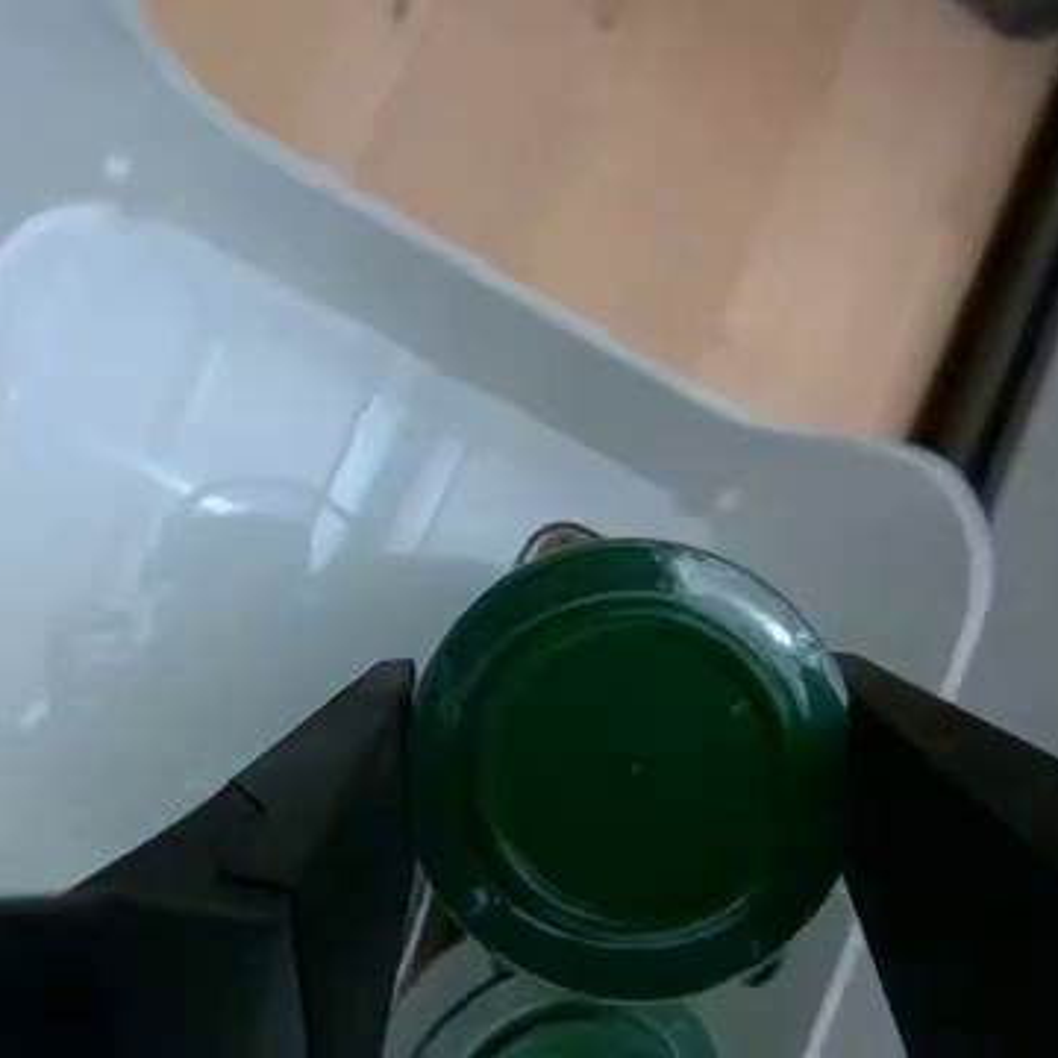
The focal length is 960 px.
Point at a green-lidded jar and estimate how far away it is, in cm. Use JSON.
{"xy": [627, 718], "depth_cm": 9.0}
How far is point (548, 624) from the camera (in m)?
0.090
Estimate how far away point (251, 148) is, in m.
0.209
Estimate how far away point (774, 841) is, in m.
0.091
